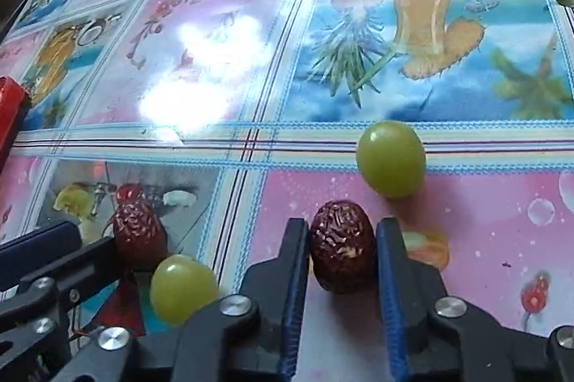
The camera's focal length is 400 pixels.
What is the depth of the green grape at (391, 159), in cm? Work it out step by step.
Physical span ≈ 2.6 cm
Endpoints: (391, 120), (391, 198)
Span in pixels = 198 - 120 = 78 px
Distance = focal length * physical span / span in pixels = 400 * 2.6 / 78 = 13.3 cm
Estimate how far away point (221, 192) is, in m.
0.158
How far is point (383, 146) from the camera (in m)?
0.130
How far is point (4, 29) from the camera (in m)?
0.386
